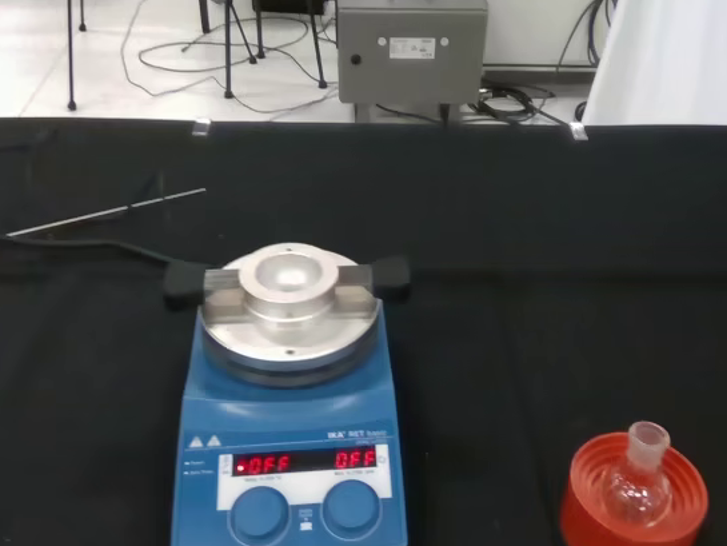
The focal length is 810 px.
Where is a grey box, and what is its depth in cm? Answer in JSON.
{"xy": [411, 44], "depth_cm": 224.5}
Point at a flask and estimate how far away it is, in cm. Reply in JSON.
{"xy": [635, 485], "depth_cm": 56.4}
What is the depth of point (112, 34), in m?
2.993
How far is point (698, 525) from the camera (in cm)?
55.2
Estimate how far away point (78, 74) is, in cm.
272.8
